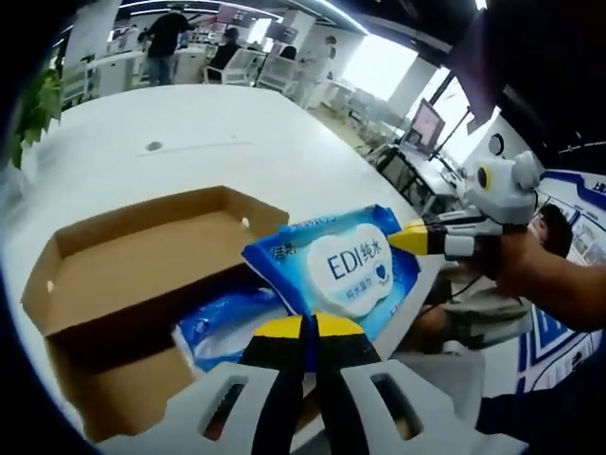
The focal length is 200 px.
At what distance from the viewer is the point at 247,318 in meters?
0.176

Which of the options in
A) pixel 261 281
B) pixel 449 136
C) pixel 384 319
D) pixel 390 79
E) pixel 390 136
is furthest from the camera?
pixel 390 79

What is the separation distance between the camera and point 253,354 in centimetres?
7.0

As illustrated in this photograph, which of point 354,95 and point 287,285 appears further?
point 354,95

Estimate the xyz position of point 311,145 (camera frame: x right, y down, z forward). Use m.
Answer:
(0.001, -0.261, 0.614)

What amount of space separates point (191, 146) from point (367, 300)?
0.465 meters

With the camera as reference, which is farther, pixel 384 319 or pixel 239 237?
pixel 239 237

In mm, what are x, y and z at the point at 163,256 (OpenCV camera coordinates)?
(-156, 32, 168)

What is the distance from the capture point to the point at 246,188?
0.371 metres

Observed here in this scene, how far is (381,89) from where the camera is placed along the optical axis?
3601 mm

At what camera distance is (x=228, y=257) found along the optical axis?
183 millimetres

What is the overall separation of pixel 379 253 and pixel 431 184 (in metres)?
0.625

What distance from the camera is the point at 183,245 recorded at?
0.194 meters

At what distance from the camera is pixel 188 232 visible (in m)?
0.220

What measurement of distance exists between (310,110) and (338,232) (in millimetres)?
4048

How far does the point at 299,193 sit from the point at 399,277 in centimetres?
28.9

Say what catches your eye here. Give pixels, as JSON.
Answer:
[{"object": "open box", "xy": [114, 275]}]

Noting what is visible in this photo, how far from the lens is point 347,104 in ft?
12.832
